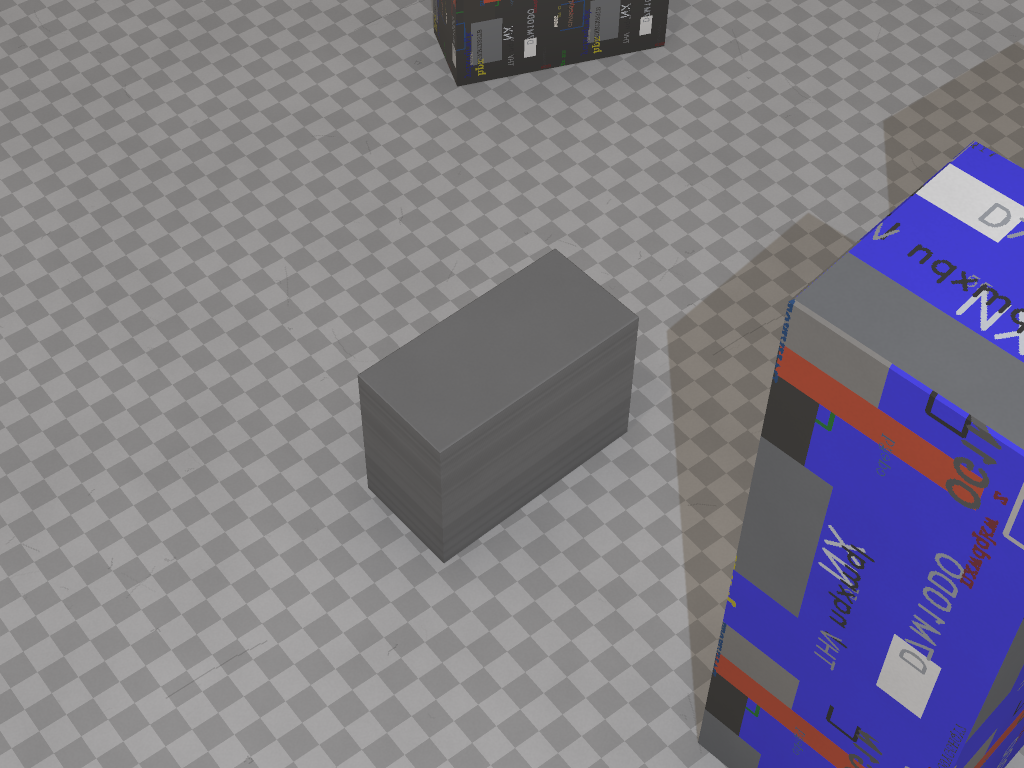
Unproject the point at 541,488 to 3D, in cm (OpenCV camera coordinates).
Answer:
(1.0, 3.6, 58.2)

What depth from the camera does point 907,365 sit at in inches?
14.00

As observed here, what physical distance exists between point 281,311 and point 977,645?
32.3 centimetres

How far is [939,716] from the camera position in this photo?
41.9cm

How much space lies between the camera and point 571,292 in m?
0.560

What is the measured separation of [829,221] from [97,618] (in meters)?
0.316

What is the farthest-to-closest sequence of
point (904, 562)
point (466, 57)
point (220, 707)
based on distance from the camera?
point (466, 57), point (220, 707), point (904, 562)

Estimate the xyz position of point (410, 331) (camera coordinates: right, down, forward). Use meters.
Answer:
(-0.037, -0.019, 0.631)

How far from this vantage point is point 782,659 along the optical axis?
1.505 ft

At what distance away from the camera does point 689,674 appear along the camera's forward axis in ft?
1.777

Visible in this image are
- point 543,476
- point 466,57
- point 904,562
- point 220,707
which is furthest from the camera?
point 466,57

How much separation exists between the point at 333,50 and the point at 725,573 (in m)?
0.301

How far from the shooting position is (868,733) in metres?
0.449

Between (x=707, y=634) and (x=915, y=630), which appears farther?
(x=707, y=634)

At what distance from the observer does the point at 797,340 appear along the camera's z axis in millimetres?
373

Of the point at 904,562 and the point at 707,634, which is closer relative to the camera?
the point at 904,562

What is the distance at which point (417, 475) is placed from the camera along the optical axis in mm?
543

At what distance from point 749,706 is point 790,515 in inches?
3.71

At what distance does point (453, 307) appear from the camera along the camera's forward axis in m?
0.638

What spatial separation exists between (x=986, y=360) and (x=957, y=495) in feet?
0.098

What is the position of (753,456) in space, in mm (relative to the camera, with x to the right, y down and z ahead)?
(84, 25, 596)

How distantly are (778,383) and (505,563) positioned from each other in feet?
0.655

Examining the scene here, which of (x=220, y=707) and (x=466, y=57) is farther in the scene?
(x=466, y=57)
